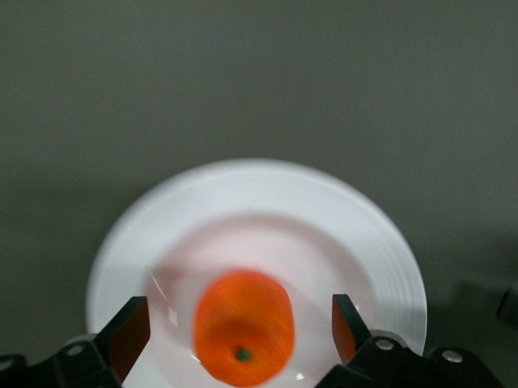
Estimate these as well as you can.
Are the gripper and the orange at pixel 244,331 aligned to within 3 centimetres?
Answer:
Yes
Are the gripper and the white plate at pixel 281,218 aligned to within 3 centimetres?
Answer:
No
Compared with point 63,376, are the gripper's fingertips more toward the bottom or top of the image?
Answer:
Top
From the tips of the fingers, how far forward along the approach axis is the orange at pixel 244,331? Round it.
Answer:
About 2 centimetres
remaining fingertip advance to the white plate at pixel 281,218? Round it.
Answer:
About 5 centimetres
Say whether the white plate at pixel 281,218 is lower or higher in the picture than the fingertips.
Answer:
Higher
